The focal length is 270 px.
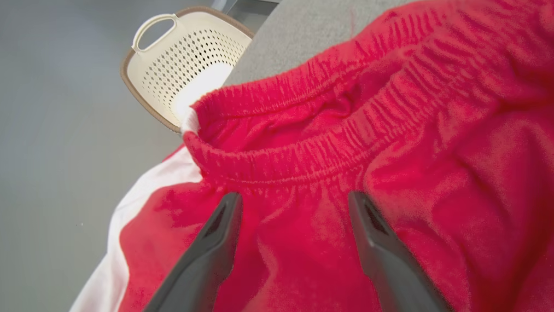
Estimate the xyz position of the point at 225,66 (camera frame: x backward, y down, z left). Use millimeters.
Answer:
(-656, -209, 120)

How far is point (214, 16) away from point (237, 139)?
54.1 cm

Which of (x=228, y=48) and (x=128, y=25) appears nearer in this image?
(x=228, y=48)

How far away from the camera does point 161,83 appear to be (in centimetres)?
63.4

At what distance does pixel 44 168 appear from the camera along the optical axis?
80.3 centimetres

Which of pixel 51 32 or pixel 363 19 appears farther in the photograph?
pixel 51 32

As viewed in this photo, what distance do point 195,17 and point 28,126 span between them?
72.4cm

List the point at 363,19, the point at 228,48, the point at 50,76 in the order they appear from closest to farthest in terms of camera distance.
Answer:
the point at 363,19, the point at 228,48, the point at 50,76

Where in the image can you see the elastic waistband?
(302, 151)

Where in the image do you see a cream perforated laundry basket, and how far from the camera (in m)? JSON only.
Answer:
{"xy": [187, 64], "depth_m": 0.655}

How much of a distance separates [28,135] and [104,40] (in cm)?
42.4

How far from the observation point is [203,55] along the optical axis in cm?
64.9

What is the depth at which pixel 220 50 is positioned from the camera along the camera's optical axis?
63.7 centimetres

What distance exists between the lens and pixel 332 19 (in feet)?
0.739

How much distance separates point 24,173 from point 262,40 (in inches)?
36.54

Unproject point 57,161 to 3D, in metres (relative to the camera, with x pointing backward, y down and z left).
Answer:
(-0.802, 0.017, 0.632)

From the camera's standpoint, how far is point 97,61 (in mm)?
998

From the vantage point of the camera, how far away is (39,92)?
98.0cm

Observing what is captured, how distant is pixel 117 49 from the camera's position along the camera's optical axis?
3.305 ft
